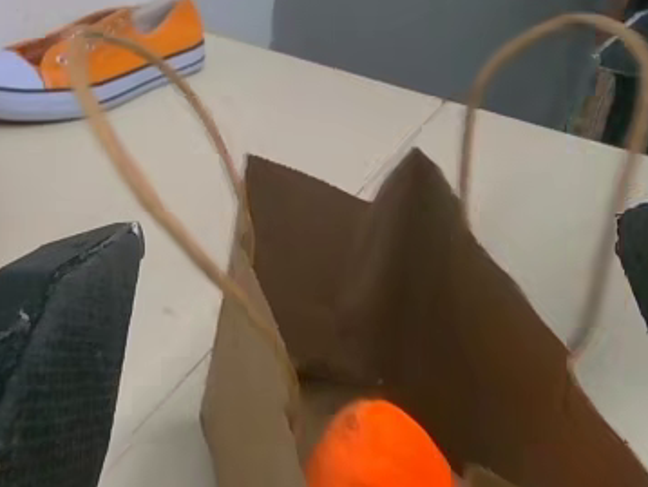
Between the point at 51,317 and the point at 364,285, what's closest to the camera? the point at 51,317
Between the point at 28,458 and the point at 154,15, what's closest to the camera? the point at 28,458
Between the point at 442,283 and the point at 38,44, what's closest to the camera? the point at 442,283
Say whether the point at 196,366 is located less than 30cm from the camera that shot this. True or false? false
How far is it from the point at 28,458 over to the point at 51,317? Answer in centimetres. around 1.3cm
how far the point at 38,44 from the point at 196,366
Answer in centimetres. around 37.1cm
